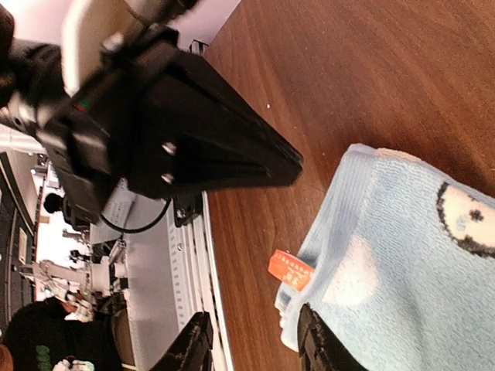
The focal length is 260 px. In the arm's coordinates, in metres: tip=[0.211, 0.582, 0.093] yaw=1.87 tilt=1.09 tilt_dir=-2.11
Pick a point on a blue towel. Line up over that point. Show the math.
Blue towel: pixel (399, 243)
Where the gripper would land: (338, 304)
Offset right in the picture ≈ 0.038 m
Offset up in the picture ≈ 0.029 m
Picture right, in the arm's axes = (cos(yaw), sin(yaw)) = (cos(1.87), sin(1.87)) = (-0.295, 0.956)
Picture up, in the arm's axes = (-sin(yaw), cos(yaw)) = (-0.956, -0.295)
Move = offset right × picture right + offset up × picture up = 0.038 × (-0.295, 0.956) + 0.029 × (-0.956, -0.295) = (-0.039, 0.028) m
Target = tip + move = (0.211, 0.582) + (-0.039, 0.028) = (0.172, 0.610) m
Distance to move = √((-0.039)² + 0.028²) = 0.048 m
Already lined up (within 0.02 m)? 0.048 ≥ 0.02, so no
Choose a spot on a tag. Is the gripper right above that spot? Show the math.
Tag: pixel (286, 267)
Where the gripper would land: (338, 304)
Offset right in the picture ≈ -0.033 m
Offset up in the picture ≈ 0.023 m
Picture right, in the arm's axes = (cos(yaw), sin(yaw)) = (cos(1.87), sin(1.87)) = (-0.295, 0.956)
Picture up, in the arm's axes = (-sin(yaw), cos(yaw)) = (-0.956, -0.295)
Move = offset right × picture right + offset up × picture up = -0.033 × (-0.295, 0.956) + 0.023 × (-0.956, -0.295) = (-0.012, -0.038) m
Target = tip + move = (0.211, 0.582) + (-0.012, -0.038) = (0.199, 0.544) m
Distance to move = √((-0.012)² + (-0.038)²) = 0.040 m
Lined up (within 0.02 m)? 0.040 ≥ 0.02, so no
